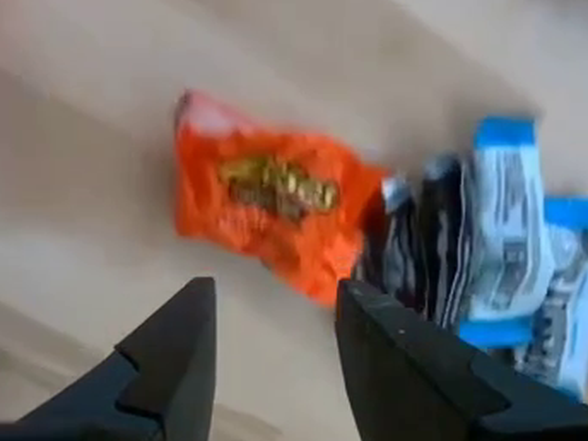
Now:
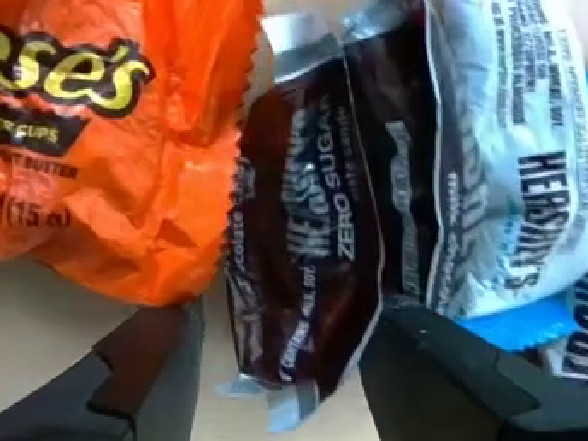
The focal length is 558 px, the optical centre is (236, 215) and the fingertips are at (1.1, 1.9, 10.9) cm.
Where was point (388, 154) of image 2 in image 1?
[437, 230]
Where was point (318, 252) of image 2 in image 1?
[397, 282]
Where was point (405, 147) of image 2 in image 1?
[446, 227]
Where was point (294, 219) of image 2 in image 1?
[387, 267]
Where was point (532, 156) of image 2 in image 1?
[510, 242]
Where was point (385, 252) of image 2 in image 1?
[429, 282]
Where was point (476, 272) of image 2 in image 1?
[476, 295]
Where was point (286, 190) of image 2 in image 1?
[384, 253]
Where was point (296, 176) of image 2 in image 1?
[390, 247]
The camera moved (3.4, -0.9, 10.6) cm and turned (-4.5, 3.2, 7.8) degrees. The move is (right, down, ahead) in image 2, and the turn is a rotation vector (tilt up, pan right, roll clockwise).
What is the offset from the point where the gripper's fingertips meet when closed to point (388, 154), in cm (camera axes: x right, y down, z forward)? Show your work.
In image 1: (437, 230)
Lens distortion: small, but the point shifts too little to triangulate reliably
Estimated depth ≈ 9.0 cm
Right of the camera = (x - centre x) × depth / focal length = (388 - 236) × 9.0 / 558 = 2.5 cm
Down from the camera = (y - centre y) × depth / focal length = (154 - 215) × 9.0 / 558 = -1.0 cm
From the fingertips = (right, down, depth) - fingertips = (2.5, -1.0, 9.0) - (1.1, 1.9, 10.9) = (1.4, -2.9, -1.9) cm
Between the fingers? no
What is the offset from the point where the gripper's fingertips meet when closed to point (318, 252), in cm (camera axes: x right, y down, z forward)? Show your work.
In image 1: (397, 282)
Lens distortion: small
With the camera's turn undone = (397, 282) rotated by (4.5, -3.2, -7.8) degrees = (368, 217)
Shift in x = 368 - 318 = 50 px
Pixels from centre = 368 - 236 = 132 px
Depth = (focal length × move right - pixels from centre × move ahead) / shift = (558 × 3.4 - 132 × 10.6) / 50 = (1897.2 - 1399.2) / 50 = 498 / 50 = 10.0 cm
Right of the camera = (x - centre x) × depth / focal length = (318 - 236) × 10.0 / 558 = 1.5 cm
Down from the camera = (y - centre y) × depth / focal length = (252 - 215) × 10.0 / 558 = 0.7 cm
From the fingertips = (right, down, depth) - fingertips = (1.5, 0.7, 10.0) - (1.1, 1.9, 10.9) = (0.4, -1.2, -0.9) cm
Between the fingers? maybe
